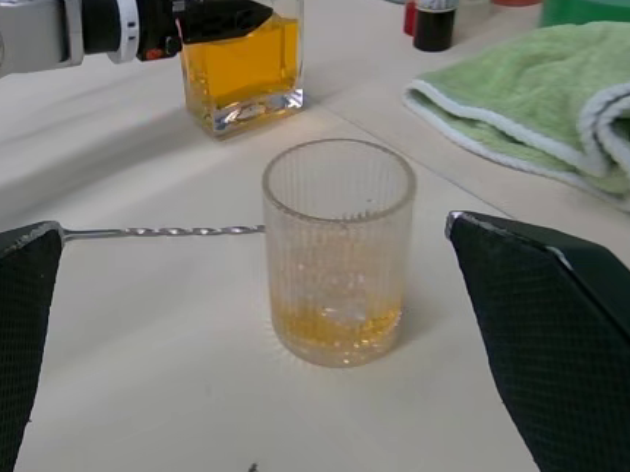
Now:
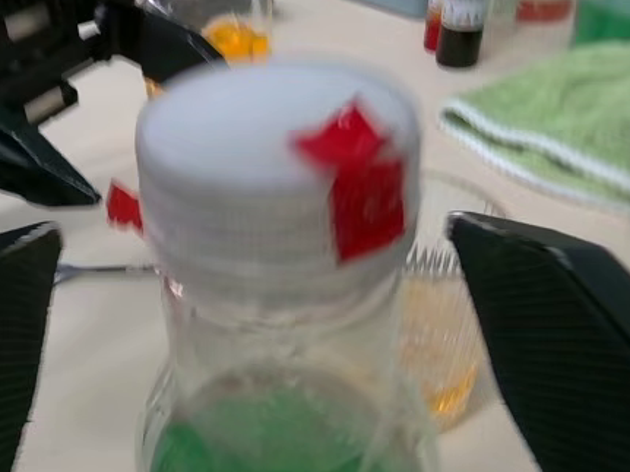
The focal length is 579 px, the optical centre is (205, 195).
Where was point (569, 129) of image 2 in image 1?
[515, 104]
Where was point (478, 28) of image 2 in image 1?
[450, 12]
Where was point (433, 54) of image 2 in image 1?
[410, 37]
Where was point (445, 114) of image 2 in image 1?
[411, 93]
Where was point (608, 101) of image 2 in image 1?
[552, 78]
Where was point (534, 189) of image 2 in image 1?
[484, 159]
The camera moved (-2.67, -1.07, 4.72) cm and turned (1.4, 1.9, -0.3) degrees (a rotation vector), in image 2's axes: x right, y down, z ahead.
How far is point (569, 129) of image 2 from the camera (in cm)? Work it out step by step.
Match in image 1: (515, 104)
Lens distortion: small
With the camera's turn undone = (515, 104) rotated by (-1.4, -1.9, 0.3) degrees = (490, 121)
Shift in x = 490 - 569 = -79 px
Pixels from centre = 490 - 205 = 285 px
Depth = (focal length × move right - pixels from centre × move ahead) / shift = (579 × (-2.67) - 285 × 4.72) / (-79) = (-1545.93 - 1345.2) / (-79) = -2891.13 / (-79) = 36.6 cm
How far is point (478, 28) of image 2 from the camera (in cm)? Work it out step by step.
Match in image 1: (450, 12)
Lens distortion: small
With the camera's turn undone = (450, 12) rotated by (-1.4, -1.9, 0.3) degrees = (427, 31)
Shift in x = 427 - 478 = -51 px
Pixels from centre = 427 - 205 = 222 px
Depth = (focal length × move right - pixels from centre × move ahead) / shift = (579 × (-2.67) - 222 × 4.72) / (-51) = (-1545.93 - 1047.84) / (-51) = -2593.77 / (-51) = 50.9 cm
